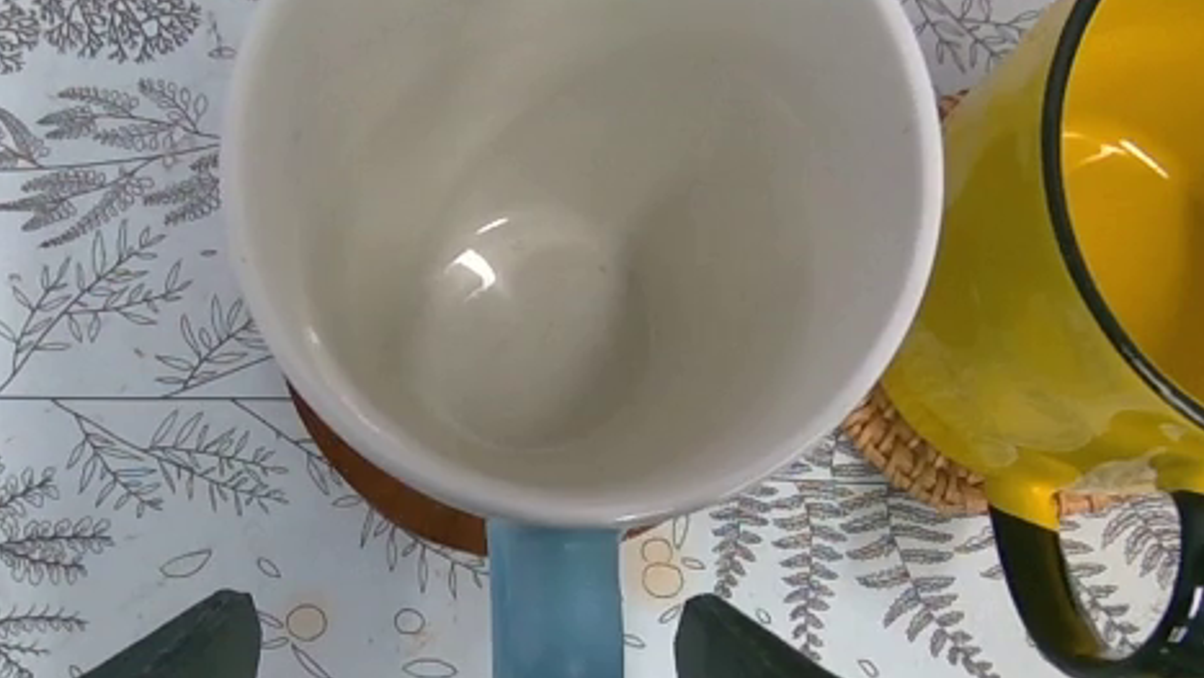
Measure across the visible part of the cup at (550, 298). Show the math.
Physical size ≈ 7.7 cm
Edges: (327, 419), (930, 94)
Size in the image = sqrt((930 - 327)^2 + (419 - 94)^2) = 685 px
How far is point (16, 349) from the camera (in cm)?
22.1
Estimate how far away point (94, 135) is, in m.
0.224
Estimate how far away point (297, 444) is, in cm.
22.0
